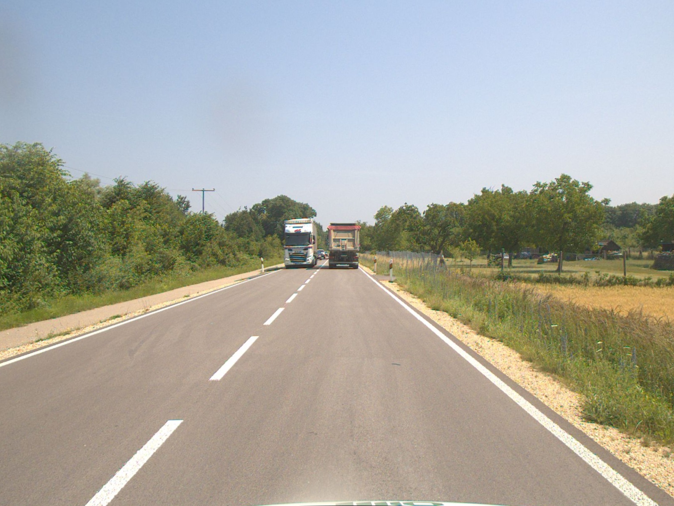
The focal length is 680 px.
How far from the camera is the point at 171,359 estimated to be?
392 inches

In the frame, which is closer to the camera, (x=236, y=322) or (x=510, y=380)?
(x=510, y=380)

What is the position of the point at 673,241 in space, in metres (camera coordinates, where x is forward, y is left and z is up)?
(64.53, -32.27, 1.04)

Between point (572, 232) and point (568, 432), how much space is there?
62399mm

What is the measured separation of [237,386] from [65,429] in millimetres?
2111

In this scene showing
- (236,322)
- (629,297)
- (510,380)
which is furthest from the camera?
(629,297)

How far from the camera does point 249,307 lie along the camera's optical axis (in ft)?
61.1

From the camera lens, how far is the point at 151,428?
6.04 meters

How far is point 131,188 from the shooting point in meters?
46.9

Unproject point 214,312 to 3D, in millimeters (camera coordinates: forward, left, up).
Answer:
(17670, 3176, -1457)

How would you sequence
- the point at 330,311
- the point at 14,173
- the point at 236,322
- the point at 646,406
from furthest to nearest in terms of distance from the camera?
the point at 14,173 → the point at 330,311 → the point at 236,322 → the point at 646,406

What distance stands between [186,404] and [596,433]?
3.91 meters

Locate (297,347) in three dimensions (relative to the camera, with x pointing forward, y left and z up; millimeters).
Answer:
(10872, 634, -1433)

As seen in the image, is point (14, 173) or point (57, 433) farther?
point (14, 173)

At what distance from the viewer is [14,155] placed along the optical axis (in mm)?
29609

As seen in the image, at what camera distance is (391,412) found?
6.55m

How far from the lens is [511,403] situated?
273 inches

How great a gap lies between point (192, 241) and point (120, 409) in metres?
41.4

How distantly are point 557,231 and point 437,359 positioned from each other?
56338 mm

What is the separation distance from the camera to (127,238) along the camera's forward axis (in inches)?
1218

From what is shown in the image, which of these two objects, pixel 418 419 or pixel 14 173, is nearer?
pixel 418 419

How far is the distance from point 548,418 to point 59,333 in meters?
12.4

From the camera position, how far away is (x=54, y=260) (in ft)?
75.1
